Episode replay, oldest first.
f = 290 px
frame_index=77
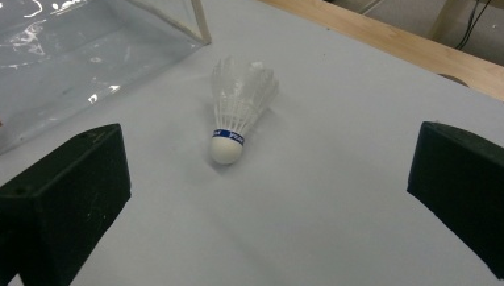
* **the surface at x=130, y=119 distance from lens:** 26cm
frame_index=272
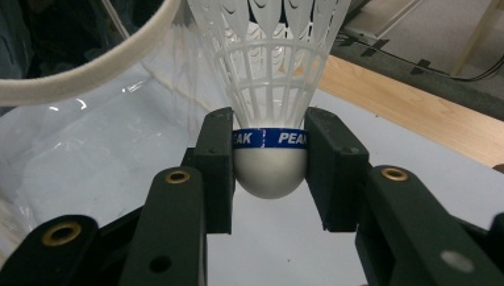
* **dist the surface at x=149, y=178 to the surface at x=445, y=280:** 30cm
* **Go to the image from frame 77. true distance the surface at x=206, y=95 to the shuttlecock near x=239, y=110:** 7cm
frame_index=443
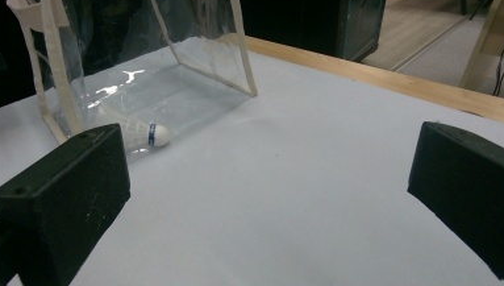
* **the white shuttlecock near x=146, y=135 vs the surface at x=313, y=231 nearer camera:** the surface at x=313, y=231
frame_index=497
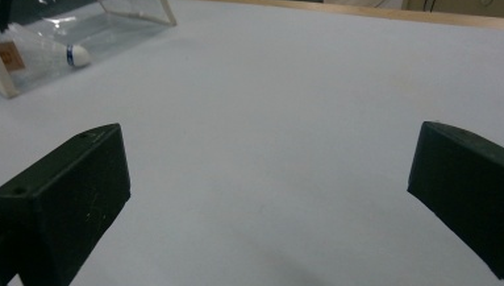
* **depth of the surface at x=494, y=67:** 26cm
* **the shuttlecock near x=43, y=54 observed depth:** 35cm
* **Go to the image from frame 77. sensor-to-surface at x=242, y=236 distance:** 20cm
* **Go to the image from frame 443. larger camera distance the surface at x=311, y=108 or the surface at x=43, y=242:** the surface at x=311, y=108
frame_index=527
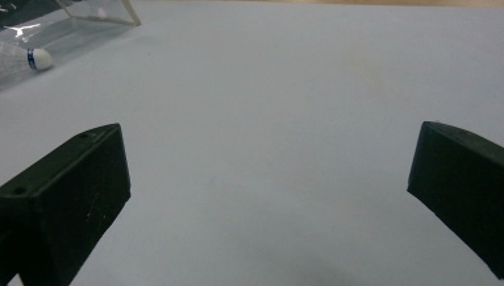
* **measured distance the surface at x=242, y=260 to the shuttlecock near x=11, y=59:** 40cm
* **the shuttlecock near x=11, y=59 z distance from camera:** 35cm
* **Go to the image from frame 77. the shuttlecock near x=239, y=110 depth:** 23cm
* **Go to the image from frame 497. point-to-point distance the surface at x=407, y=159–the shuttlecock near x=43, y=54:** 41cm
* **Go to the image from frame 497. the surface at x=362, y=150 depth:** 20cm
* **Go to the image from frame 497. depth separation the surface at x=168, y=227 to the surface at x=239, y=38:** 21cm
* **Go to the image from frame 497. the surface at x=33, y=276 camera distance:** 6cm
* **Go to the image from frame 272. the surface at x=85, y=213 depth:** 29cm
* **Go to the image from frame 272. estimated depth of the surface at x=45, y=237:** 6cm
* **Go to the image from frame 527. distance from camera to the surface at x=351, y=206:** 16cm
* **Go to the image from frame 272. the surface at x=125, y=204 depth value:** 30cm
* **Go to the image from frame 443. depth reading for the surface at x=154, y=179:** 31cm
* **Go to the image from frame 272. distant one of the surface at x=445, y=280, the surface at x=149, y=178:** the surface at x=149, y=178
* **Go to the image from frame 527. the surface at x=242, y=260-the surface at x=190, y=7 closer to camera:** the surface at x=242, y=260
